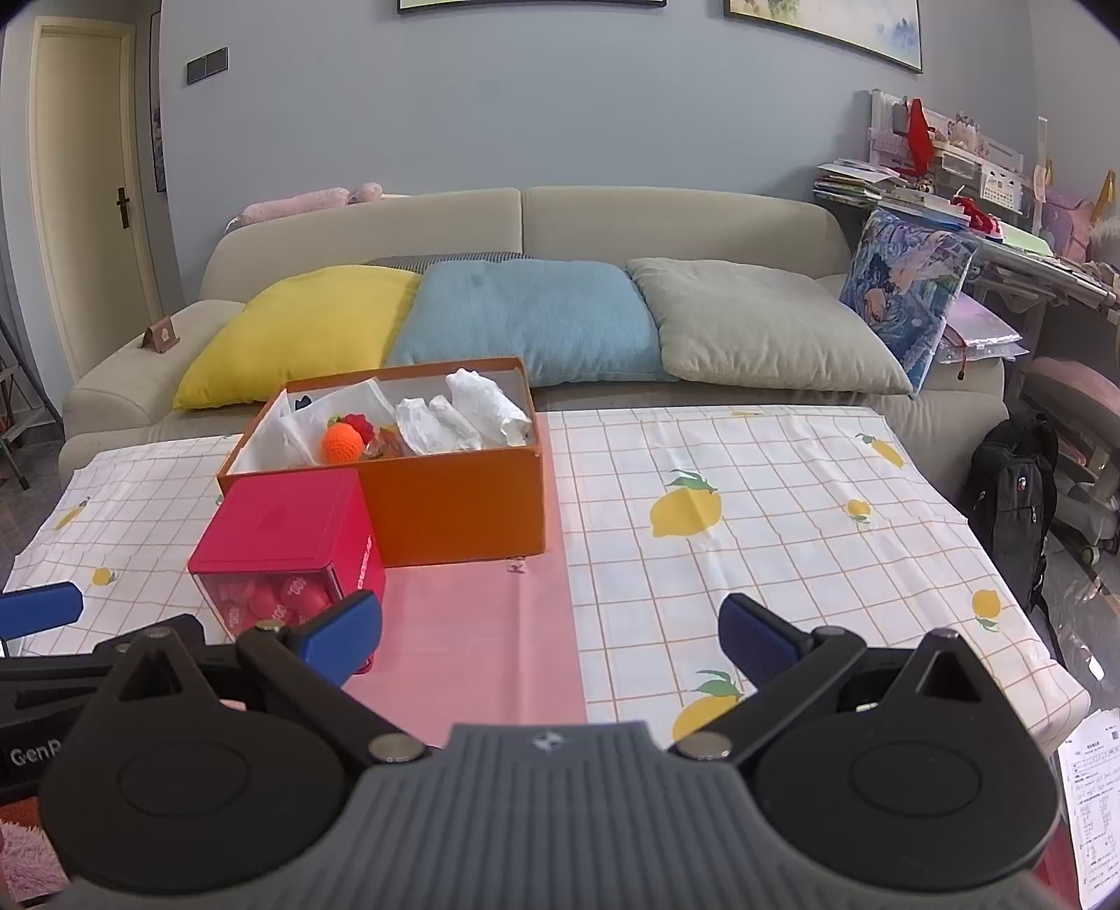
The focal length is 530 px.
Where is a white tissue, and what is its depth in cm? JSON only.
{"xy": [476, 396], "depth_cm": 49.6}
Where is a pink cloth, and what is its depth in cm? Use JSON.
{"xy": [336, 197], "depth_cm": 132.5}
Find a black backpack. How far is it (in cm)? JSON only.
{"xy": [1001, 494], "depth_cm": 69.4}
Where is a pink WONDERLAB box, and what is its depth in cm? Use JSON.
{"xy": [289, 544], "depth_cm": 32.9}
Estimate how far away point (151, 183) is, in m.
1.975
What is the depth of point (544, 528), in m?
0.474
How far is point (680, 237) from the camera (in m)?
1.296
